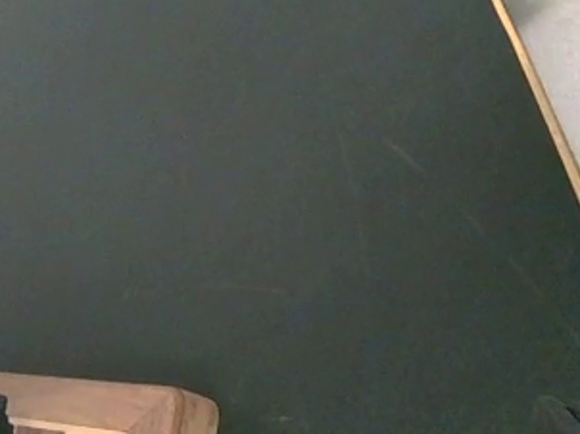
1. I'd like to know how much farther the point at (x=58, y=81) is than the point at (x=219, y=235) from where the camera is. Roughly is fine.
12 centimetres
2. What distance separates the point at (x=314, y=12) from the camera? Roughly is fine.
36 centimetres
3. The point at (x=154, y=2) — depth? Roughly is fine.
43 centimetres
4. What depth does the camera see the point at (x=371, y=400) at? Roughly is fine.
27 centimetres
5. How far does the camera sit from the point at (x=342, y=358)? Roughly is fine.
28 centimetres
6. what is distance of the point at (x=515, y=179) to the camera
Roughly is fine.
27 centimetres
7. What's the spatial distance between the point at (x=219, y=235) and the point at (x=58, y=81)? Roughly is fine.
19 centimetres
